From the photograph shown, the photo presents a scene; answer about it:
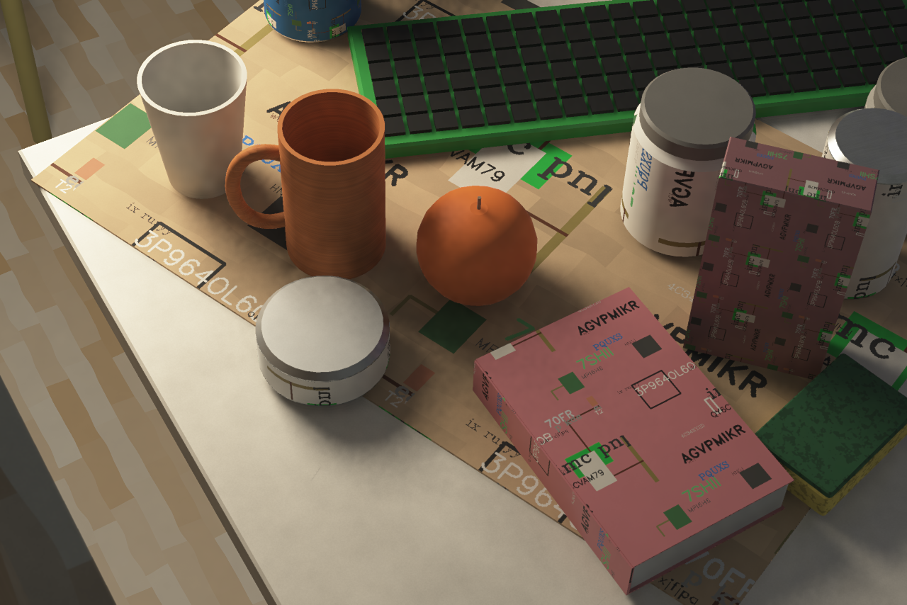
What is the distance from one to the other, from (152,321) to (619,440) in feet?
1.049

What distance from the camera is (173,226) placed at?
117.7cm

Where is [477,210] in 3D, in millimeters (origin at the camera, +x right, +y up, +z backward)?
(15, 59, -1095)

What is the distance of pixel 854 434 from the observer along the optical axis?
104.9cm

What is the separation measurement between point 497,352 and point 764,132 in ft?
1.001

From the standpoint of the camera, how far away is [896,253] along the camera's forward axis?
1123 mm

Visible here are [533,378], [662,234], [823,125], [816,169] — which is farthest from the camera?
[823,125]

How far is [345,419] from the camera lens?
108.2 cm

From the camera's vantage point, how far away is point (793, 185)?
0.991 metres

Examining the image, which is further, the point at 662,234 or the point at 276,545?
the point at 662,234

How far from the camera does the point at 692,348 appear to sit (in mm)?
1118

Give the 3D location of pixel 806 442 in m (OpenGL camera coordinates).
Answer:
(0.215, -0.085, -1.044)

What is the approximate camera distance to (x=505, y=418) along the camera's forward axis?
3.491 feet

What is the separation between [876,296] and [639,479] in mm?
246

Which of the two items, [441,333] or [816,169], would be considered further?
[441,333]

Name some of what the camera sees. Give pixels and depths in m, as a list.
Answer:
- sponge (835, 432): 1.050 m
- box (779, 256): 1.029 m

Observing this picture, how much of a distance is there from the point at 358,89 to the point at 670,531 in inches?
17.13

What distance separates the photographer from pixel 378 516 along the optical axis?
103.8 cm
